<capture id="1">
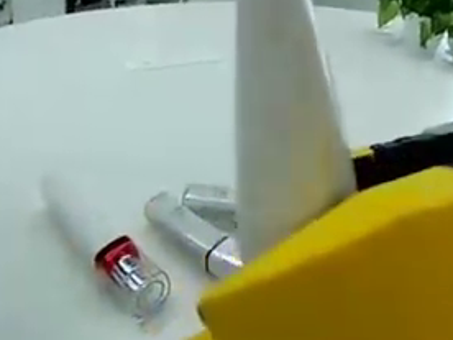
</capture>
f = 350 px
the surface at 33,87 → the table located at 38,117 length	12.3 cm
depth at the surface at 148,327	24.5 cm
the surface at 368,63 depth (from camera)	78.9 cm
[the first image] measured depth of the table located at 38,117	47.3 cm
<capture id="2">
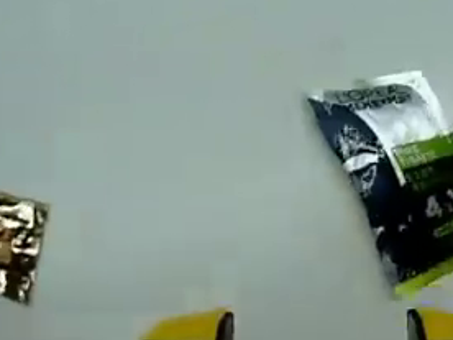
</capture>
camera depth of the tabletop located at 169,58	24.7 cm
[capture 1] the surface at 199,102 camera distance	53.5 cm
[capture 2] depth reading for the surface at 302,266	18.7 cm
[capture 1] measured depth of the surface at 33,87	55.3 cm
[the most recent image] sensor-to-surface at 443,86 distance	25.7 cm
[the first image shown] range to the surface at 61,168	38.7 cm
